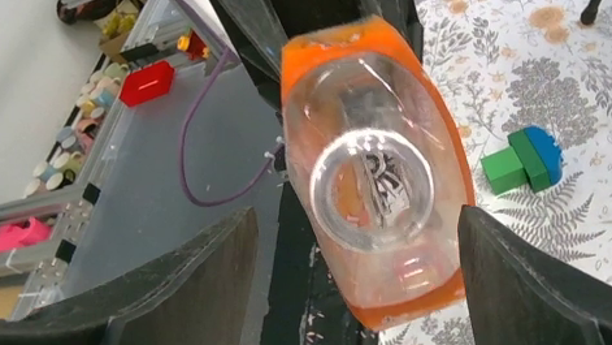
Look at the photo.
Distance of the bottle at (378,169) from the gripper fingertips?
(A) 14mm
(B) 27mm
B
